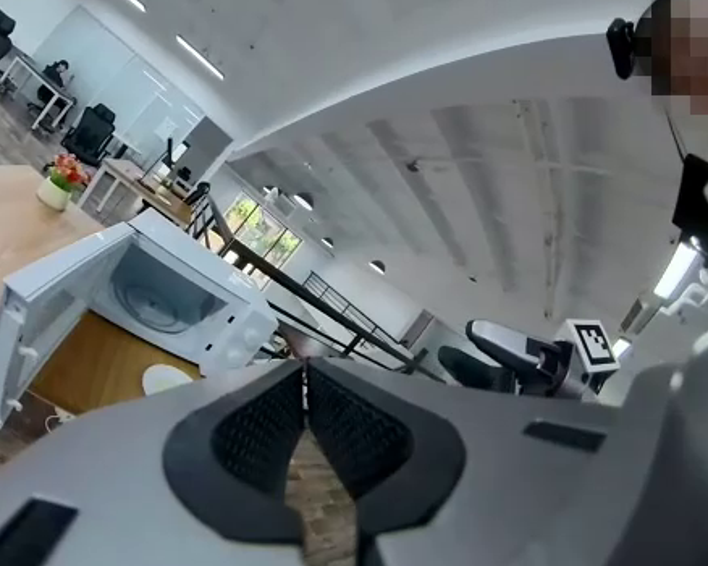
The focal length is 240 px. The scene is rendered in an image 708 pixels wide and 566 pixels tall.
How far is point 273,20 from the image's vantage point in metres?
1.941

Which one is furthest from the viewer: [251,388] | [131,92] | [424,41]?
[131,92]

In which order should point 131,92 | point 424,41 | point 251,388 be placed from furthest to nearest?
point 131,92 > point 424,41 > point 251,388

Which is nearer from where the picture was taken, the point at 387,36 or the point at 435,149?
the point at 387,36

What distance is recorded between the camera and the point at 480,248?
444.4cm

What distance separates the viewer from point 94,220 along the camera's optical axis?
60.7cm

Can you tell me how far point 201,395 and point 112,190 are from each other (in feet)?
11.034

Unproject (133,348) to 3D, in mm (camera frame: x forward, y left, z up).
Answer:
(439, 507, -183)

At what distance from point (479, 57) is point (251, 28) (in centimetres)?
372.1

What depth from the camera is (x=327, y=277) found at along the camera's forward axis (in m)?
6.257

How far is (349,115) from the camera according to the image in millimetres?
1407

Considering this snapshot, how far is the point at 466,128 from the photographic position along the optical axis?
250.6cm

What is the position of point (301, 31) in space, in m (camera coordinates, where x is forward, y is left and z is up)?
(2.033, 0.503, 3.131)

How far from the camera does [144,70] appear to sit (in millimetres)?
2380

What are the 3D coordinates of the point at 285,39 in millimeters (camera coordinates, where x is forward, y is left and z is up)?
(2215, 779, 3279)

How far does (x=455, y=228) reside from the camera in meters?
4.422

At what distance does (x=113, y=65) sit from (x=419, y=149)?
576.3 cm

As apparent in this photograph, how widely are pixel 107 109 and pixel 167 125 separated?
1817 millimetres

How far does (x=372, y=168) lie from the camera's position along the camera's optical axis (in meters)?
4.201

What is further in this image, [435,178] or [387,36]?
[435,178]

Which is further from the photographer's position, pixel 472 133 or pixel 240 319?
pixel 472 133

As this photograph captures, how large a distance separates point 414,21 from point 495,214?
281.9 centimetres

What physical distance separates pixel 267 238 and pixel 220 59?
4043 mm
